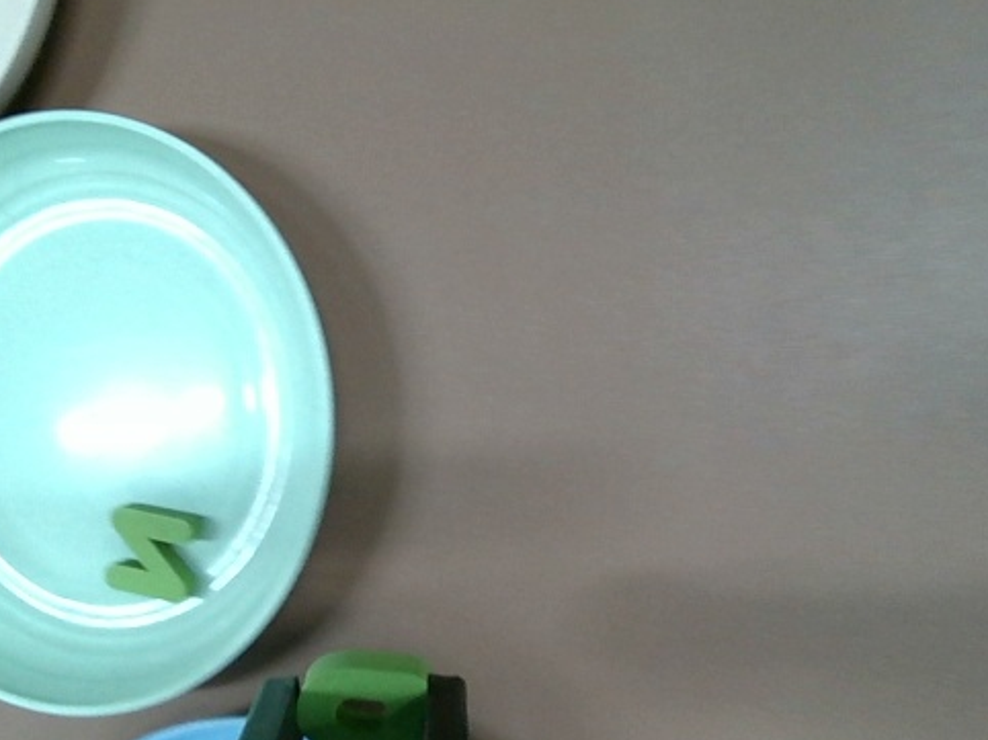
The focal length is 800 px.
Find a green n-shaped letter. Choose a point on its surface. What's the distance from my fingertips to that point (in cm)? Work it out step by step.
Where the fingertips would meet: at (362, 718), depth ≈ 16.4 cm
Green n-shaped letter: at (152, 529), depth ≈ 26.9 cm
Ahead = object depth − fingertip depth = 26.9 − 16.4 = 10.5 cm
Right of the fingertips ≈ -7.8 cm
Down from the fingertips ≈ -2.6 cm
Straight-line distance = √(ahead² + right² + down²) = √(10.5² + (-7.8)² + (-2.6)²) = 13.3 cm
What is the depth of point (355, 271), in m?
0.26
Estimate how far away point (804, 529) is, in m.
0.23
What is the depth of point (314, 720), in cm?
14.3
